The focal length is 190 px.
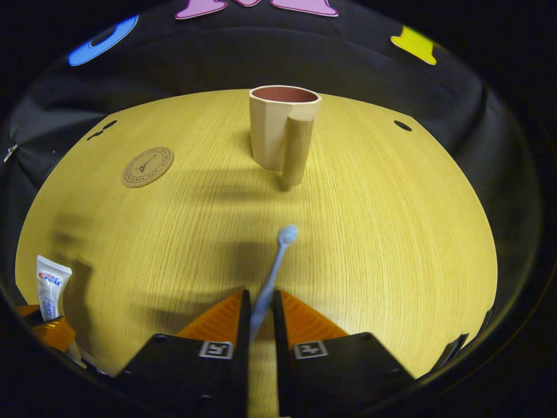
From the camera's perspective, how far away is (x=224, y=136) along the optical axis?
26.6 cm

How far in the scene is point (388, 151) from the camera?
280 millimetres

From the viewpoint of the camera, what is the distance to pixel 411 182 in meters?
0.241

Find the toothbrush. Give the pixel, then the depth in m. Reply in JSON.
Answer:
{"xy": [273, 273], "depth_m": 0.153}

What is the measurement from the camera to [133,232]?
162 mm

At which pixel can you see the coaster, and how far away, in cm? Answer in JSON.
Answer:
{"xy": [148, 166], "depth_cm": 22.0}

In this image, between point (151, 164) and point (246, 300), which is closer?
point (246, 300)

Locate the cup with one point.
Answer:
(282, 130)

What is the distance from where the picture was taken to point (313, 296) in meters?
0.145

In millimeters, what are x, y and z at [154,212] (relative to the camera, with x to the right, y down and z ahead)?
(-142, 4, 179)

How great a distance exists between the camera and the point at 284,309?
0.359 feet

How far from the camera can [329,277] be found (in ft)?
0.510

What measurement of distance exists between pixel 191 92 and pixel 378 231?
0.586 m

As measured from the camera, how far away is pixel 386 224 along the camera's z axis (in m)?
0.193

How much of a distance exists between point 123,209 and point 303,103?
0.249 metres

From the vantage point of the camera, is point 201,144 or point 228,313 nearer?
point 228,313

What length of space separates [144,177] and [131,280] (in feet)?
0.522

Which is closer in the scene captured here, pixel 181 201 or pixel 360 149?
pixel 181 201

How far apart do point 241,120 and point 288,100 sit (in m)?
0.138

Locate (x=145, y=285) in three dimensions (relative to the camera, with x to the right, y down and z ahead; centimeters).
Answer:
(-12.7, 8.5, 13.2)
